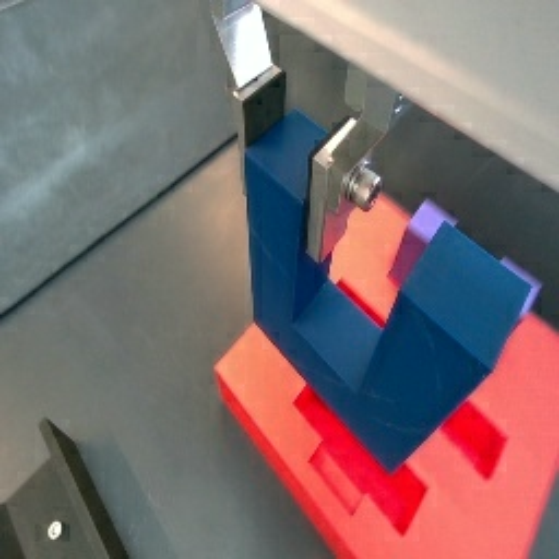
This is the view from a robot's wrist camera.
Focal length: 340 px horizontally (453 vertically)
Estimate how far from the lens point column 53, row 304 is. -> ~37.6 centimeters
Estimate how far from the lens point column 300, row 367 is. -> ~19.9 centimeters
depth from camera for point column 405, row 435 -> ~14.9 centimeters
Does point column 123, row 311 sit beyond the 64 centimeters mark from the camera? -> no
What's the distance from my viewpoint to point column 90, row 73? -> ~40.8 centimeters
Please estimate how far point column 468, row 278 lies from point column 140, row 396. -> ~30.5 centimeters
